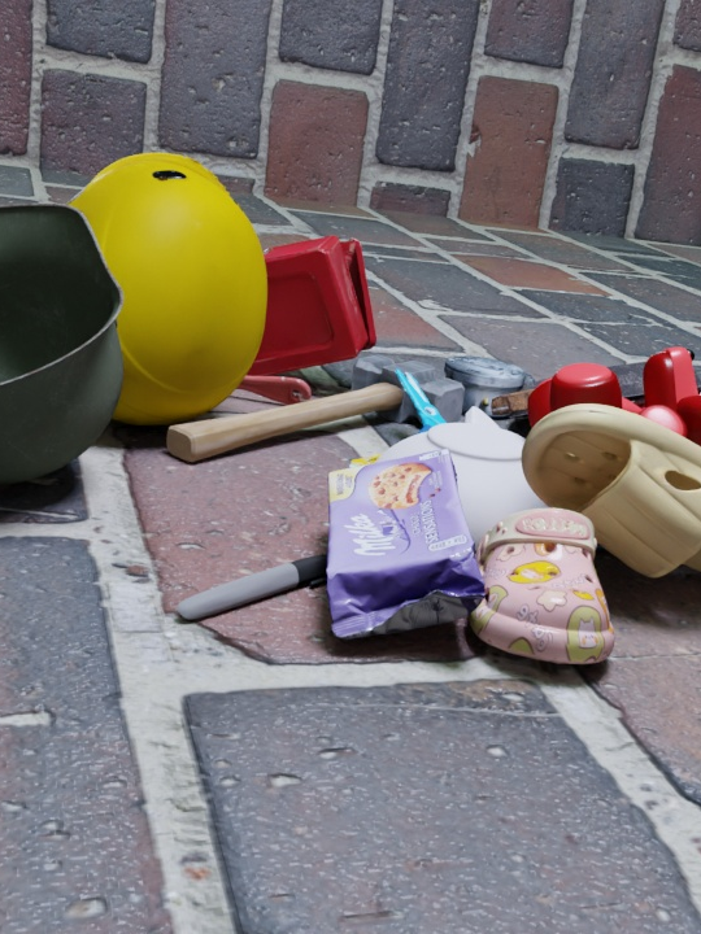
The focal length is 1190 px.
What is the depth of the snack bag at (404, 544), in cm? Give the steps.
Edges: (408, 455), (407, 630)
Actual size across the view ~ 11.8 cm
Size in the image = sqrt((408 - 407)**2 + (630 - 455)**2) = 175 px
Depth = focal length * actual size / size in the image = 1190 * 11.8 / 175 = 80.2 cm
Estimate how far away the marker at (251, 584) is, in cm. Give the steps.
Edges: (175, 612), (326, 566)
Actual size across the view ~ 10.2 cm
Size in the image = sqrt((326 - 175)**2 + (612 - 566)**2) = 158 px
Depth = focal length * actual size / size in the image = 1190 * 10.2 / 158 = 76.8 cm
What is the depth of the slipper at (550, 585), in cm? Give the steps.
Edges: (543, 507), (544, 661)
Actual size across the view ~ 10.3 cm
Size in the image = sqrt((544 - 543)**2 + (661 - 507)**2) = 154 px
Depth = focal length * actual size / size in the image = 1190 * 10.3 / 154 = 79.6 cm
